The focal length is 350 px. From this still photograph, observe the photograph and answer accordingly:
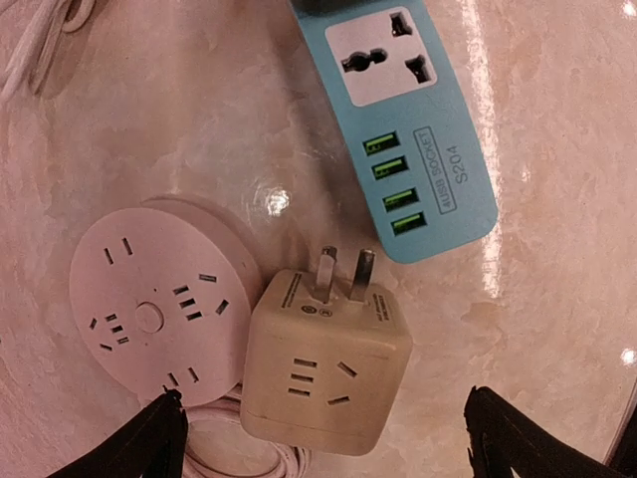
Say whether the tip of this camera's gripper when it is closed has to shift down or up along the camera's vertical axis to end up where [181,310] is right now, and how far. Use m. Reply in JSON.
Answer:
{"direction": "up", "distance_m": 0.020}

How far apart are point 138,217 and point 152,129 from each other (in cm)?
5.0

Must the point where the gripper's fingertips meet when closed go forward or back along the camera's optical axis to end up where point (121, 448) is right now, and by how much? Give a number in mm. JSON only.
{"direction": "back", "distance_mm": 32}

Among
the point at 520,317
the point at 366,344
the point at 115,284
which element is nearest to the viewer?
the point at 366,344

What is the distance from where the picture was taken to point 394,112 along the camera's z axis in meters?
0.119

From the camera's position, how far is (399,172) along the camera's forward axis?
0.407 feet

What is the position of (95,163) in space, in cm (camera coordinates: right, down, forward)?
(-12.2, -4.1, 16.2)

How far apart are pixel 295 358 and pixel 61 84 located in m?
0.198

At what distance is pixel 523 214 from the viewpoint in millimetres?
153

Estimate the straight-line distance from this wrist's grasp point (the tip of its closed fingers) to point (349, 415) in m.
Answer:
0.029

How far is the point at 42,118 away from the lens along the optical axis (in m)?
0.158

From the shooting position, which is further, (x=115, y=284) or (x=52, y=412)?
(x=52, y=412)

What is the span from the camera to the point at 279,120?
0.499 feet

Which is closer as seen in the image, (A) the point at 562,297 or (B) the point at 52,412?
(A) the point at 562,297

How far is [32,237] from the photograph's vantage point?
174mm

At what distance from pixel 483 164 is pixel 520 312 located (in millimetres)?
91

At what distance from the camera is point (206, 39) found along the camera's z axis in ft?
0.477

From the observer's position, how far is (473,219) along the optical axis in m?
0.125

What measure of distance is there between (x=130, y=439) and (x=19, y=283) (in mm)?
204

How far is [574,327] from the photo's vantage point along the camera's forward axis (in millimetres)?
163

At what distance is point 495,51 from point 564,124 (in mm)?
52

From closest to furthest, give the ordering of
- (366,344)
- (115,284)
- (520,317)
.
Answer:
(366,344) < (115,284) < (520,317)

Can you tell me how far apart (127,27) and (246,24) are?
2.71 inches

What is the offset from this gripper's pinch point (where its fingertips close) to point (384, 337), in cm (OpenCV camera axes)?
(2.0, -1.8, 1.8)

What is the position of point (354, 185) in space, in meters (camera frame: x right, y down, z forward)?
(0.016, -0.024, 0.156)

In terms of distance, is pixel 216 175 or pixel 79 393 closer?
pixel 216 175

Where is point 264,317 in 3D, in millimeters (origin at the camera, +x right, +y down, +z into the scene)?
(-19, 26, 116)
